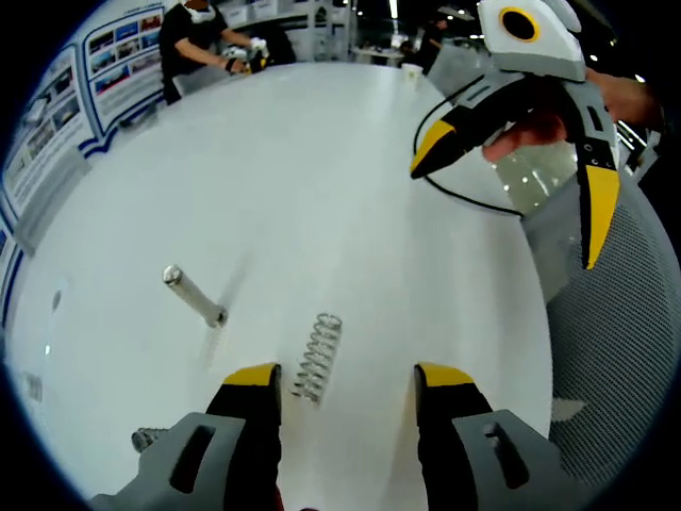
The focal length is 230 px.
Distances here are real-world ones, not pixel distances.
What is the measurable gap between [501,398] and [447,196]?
0.641 ft

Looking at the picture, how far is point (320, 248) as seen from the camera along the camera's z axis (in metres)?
0.17

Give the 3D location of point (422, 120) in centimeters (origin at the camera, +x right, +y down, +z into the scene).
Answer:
(14.4, -25.6, 33.9)

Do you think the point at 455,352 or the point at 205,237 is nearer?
the point at 455,352

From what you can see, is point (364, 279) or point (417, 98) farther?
point (417, 98)

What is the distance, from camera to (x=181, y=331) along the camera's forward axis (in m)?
0.12

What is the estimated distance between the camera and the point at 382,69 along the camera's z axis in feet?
2.71

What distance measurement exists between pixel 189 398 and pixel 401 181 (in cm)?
26.4

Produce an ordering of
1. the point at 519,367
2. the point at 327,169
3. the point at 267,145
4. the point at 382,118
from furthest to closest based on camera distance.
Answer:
the point at 382,118, the point at 267,145, the point at 327,169, the point at 519,367

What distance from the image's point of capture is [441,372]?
9.2 cm

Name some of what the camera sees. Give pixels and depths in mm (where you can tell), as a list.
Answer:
- metal pin [194,297]: 100 mm
- spring [316,357]: 124 mm
- person [202,33]

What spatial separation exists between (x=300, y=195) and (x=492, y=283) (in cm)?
18.6

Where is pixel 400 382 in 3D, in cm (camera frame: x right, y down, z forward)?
(3.3, 7.1, 11.6)

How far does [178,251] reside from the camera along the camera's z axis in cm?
16.3

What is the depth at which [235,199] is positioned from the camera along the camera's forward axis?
0.20 metres

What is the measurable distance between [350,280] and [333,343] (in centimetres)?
4.5

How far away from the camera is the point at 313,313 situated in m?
0.14

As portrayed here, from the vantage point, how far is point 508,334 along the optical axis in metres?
0.13
